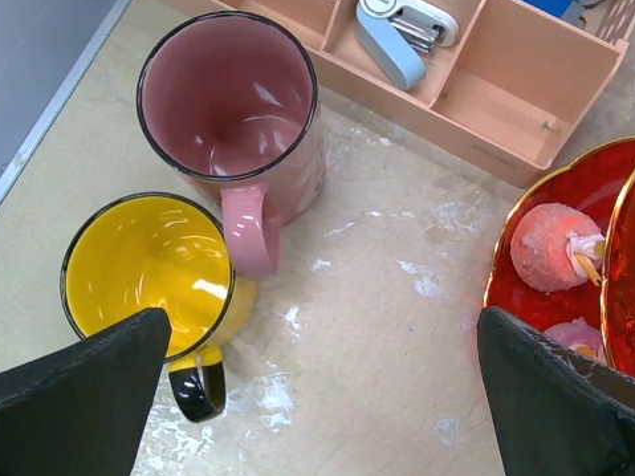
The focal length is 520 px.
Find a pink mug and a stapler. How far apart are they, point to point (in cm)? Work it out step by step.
Pink mug: pixel (227, 85), depth ≈ 30.1 cm
Stapler: pixel (398, 23), depth ≈ 33.0 cm
Gap across the image ≈ 11.4 cm
Depth gap = 33.0 - 30.1 = 2.9 cm
Straight-line distance = √(gap across the image² + depth gap²) = √(11.4² + 2.9²) = 11.8 cm
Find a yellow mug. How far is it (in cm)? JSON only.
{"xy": [150, 251], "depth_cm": 32.5}
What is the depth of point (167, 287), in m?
0.34
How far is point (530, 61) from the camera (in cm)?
32.7
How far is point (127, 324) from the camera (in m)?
0.12
